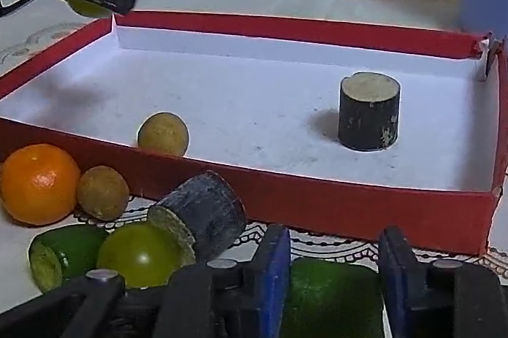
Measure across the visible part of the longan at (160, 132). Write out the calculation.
Physical span: about 2.8 cm
Edges: (138, 128), (189, 138)
Apparent span = sqrt((189 - 138)^2 + (138 - 128)^2) = 52 px
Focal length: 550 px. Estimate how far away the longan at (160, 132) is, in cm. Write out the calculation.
Depth = focal length * physical span / apparent span = 550 * 2.8 / 52 = 29.6 cm
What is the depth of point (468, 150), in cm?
30.7
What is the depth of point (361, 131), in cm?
30.2
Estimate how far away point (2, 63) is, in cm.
42.7
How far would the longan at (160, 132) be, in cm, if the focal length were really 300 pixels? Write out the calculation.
Depth = focal length * physical span / apparent span = 300 * 2.8 / 52 = 16.2 cm
